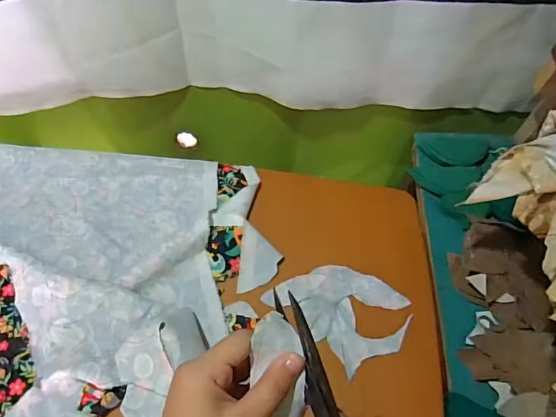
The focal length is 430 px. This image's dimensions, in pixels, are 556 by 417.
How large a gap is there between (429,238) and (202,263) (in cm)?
41.1

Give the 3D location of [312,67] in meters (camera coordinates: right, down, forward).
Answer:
(0.064, -0.269, 0.829)

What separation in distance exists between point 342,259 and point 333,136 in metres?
0.39

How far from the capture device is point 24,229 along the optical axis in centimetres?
60.8

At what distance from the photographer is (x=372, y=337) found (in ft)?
1.86

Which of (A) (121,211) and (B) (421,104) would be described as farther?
(B) (421,104)

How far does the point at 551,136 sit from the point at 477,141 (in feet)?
1.05

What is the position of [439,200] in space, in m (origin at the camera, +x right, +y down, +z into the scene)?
(0.286, -0.013, 0.791)

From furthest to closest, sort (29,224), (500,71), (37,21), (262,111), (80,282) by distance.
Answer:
(262,111)
(500,71)
(37,21)
(29,224)
(80,282)

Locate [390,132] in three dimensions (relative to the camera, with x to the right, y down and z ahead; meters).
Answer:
(0.252, -0.172, 0.999)

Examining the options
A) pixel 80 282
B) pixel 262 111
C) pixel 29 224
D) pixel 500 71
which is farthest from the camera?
pixel 262 111

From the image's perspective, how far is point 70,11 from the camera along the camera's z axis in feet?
2.29

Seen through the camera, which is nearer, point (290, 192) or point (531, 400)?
point (531, 400)

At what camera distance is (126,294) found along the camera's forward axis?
1.806 feet

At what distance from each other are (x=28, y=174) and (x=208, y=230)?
0.32 m

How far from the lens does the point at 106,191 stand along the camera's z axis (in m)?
0.66

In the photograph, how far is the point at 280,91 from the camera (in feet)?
2.86

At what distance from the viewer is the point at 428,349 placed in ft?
1.88

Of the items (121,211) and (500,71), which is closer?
(121,211)

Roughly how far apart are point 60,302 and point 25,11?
483 millimetres

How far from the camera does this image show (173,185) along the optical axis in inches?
26.15

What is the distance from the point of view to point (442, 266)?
2.450 feet

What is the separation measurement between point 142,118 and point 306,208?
46.7 centimetres
